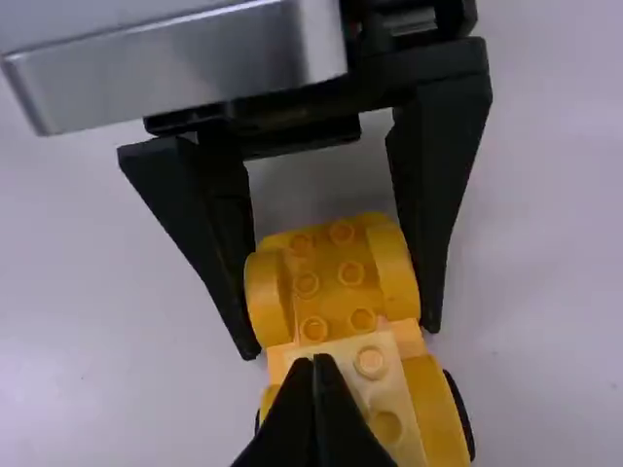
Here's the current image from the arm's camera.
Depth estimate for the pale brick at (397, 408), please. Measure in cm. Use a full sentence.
From where the picture was taken, the pale brick at (397, 408) is about 9.3 centimeters away.

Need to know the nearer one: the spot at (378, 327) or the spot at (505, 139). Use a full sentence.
Of the spot at (505, 139) and the spot at (378, 327), the one nearer the lens is the spot at (378, 327).

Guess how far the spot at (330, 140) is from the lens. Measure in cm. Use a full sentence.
The camera's distance to the spot at (330, 140) comes out to 13.6 centimeters.

